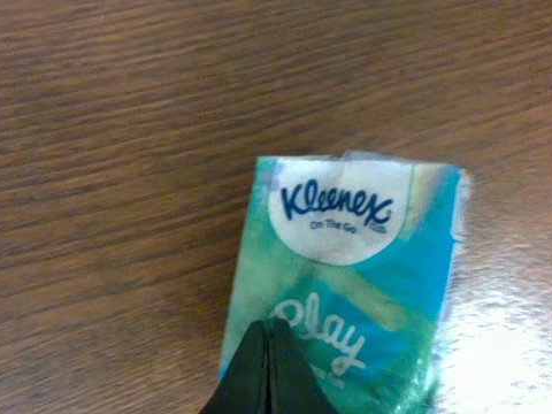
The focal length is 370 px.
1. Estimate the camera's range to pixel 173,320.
109 mm.
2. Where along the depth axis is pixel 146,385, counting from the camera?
107 mm.
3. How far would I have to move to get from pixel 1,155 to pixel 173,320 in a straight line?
67 mm.
